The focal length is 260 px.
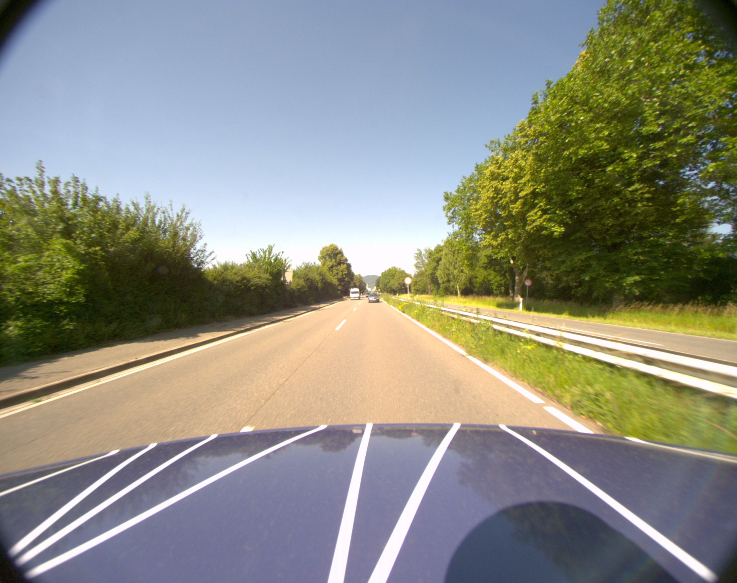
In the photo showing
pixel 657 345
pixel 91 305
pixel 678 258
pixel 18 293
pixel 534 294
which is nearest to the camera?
pixel 18 293

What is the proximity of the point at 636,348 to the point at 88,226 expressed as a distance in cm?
1697

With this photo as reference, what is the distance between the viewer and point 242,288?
625 inches

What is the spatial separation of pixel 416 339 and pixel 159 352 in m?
7.99

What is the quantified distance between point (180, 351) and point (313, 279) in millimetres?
27981

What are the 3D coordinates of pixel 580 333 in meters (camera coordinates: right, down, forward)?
(8.99, 1.67, 11.07)

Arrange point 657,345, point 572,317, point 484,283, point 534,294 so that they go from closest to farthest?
point 657,345, point 572,317, point 534,294, point 484,283

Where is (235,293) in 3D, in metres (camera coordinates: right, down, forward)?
(-8.00, -0.06, 15.33)

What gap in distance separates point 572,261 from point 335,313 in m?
17.0

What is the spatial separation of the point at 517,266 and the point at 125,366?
32.6 m

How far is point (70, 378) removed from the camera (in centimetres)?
523

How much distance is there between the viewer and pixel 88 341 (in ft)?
24.3

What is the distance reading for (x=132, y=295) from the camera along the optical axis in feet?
30.6

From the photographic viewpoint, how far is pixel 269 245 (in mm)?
21541

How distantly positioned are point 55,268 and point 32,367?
2.71m

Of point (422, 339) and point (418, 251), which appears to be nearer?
point (422, 339)

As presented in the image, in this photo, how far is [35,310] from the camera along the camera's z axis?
6.52 meters

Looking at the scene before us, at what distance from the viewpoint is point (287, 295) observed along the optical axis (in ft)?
79.8

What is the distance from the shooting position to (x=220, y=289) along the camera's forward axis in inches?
560

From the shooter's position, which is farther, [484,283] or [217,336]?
[484,283]

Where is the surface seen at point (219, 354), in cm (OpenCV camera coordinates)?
(-442, 178, 762)

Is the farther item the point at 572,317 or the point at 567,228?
the point at 572,317

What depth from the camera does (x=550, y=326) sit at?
44.4 ft
